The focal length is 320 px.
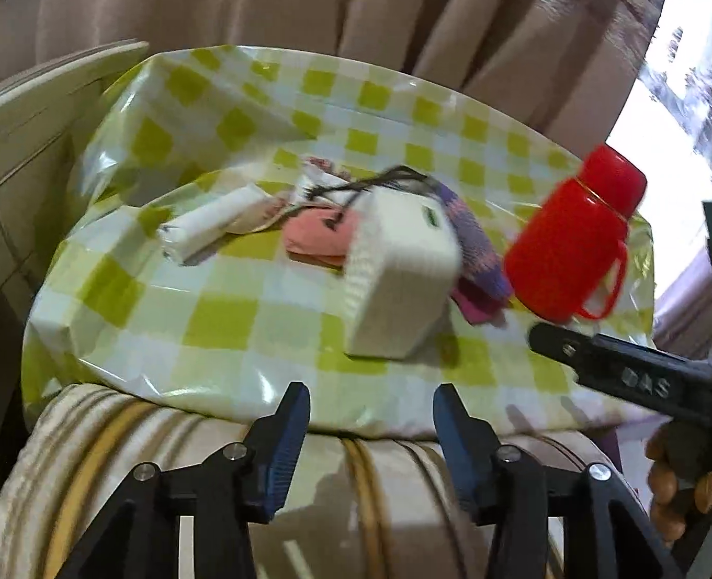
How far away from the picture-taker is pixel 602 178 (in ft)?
0.87

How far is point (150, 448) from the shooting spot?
13.4 centimetres

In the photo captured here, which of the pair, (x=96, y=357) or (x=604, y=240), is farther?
(x=604, y=240)

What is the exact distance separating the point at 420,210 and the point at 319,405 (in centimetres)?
15.6

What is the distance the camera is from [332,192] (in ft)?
0.82

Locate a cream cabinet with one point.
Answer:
[13, 137]

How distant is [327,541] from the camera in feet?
0.37

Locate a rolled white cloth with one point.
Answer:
[213, 221]

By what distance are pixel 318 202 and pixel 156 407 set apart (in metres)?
0.25

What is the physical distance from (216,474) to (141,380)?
18.3 centimetres

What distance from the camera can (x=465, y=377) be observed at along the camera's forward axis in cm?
27.2

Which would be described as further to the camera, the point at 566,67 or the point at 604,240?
the point at 566,67

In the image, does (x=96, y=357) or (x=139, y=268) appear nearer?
(x=96, y=357)

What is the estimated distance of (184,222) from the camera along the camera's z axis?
0.926 ft

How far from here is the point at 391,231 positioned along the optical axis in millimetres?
190

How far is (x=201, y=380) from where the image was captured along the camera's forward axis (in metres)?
0.21

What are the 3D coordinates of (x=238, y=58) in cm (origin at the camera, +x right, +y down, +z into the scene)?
(-22.1, -43.0, 45.7)

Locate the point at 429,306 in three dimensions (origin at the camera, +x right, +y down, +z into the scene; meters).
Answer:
(0.050, 0.011, 0.215)

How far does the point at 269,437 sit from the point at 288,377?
0.15 meters
